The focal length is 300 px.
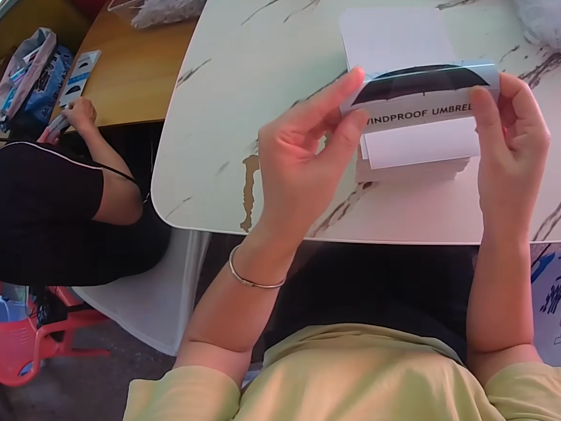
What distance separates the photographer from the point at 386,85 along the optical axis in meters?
0.18

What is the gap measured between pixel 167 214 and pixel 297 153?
243mm

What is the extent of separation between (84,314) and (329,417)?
1.14 metres

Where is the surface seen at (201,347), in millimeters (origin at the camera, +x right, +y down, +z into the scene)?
(-87, 146, 285)

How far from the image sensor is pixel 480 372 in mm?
228

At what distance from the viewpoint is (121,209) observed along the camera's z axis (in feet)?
1.75

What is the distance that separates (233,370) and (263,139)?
9.77 inches

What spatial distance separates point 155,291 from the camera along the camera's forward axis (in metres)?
0.71

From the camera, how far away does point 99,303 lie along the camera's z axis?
2.544 ft

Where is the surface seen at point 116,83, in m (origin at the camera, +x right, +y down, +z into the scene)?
(-0.494, -0.356, 0.714)

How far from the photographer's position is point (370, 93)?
0.18 m

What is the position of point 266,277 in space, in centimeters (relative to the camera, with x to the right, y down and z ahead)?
(-1.3, 5.9, 25.9)

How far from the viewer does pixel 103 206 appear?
47.9cm

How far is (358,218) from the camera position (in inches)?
12.52

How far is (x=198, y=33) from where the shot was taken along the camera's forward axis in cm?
41.9
